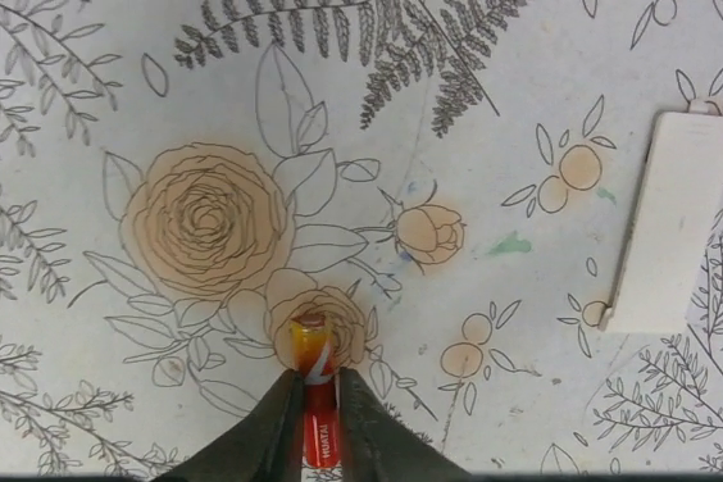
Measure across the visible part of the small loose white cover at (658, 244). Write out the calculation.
Physical size ≈ 6.4 cm
Edges: (634, 332), (699, 101)
Apparent size = sqrt((699 - 634)^2 + (332 - 101)^2) = 240 px
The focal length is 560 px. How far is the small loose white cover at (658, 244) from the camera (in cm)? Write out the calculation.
Depth = focal length * physical size / apparent size = 560 * 6.4 / 240 = 14.9 cm
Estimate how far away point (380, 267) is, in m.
0.15
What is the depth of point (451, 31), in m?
0.13
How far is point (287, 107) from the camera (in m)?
0.13
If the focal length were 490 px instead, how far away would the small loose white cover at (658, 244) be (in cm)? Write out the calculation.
Depth = focal length * physical size / apparent size = 490 * 6.4 / 240 = 13.1 cm
